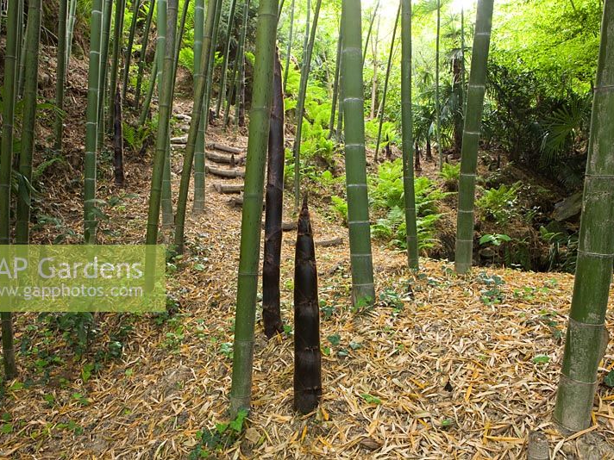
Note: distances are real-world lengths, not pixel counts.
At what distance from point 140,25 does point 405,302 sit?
950 cm

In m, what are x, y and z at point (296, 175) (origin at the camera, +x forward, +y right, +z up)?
(5.68, -0.15, 0.75)

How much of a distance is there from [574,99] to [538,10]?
1945 mm

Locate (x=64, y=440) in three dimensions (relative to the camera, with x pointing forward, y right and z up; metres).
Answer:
(2.17, -1.28, -1.11)

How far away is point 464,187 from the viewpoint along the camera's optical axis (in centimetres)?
287

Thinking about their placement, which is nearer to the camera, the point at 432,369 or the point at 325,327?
the point at 432,369

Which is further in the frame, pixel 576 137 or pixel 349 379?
pixel 576 137

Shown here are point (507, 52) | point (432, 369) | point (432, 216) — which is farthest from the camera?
point (507, 52)

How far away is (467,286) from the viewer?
2819 mm

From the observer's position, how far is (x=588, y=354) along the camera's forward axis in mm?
1456

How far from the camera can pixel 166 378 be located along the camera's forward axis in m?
2.40

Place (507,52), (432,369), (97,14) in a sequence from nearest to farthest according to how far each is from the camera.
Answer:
1. (432,369)
2. (97,14)
3. (507,52)

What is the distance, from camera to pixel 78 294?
9.90 feet

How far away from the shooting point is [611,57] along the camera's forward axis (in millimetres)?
1356

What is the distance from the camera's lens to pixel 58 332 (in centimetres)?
288

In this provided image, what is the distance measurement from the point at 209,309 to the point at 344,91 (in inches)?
70.1

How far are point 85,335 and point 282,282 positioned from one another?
4.62 ft

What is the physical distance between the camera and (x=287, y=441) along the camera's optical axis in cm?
177

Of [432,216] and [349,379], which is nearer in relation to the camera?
[349,379]

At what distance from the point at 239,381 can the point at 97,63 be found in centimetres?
255

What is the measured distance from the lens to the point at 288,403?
1.94m

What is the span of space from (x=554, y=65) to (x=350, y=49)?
21.5 ft

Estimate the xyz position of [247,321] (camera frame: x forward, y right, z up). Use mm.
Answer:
(1714, -248, -380)
